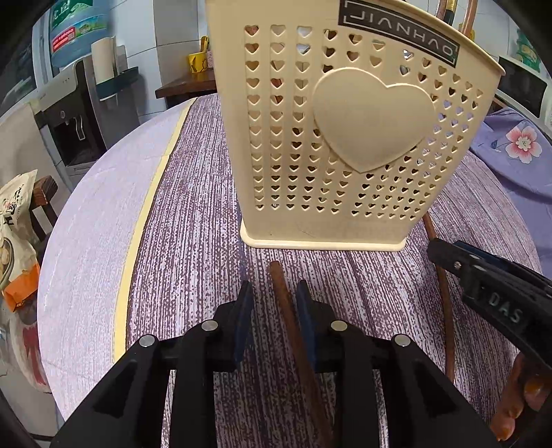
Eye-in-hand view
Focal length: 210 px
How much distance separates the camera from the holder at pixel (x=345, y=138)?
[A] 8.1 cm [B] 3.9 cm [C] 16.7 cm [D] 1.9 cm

A

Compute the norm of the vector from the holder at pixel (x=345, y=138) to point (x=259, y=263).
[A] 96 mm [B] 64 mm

A

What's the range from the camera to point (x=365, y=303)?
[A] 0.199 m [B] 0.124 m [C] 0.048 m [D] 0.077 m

B

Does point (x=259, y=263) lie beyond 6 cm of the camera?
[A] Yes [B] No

A

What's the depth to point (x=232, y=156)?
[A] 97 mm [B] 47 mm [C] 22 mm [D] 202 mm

A

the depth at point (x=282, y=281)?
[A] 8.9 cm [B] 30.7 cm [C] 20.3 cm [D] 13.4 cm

D

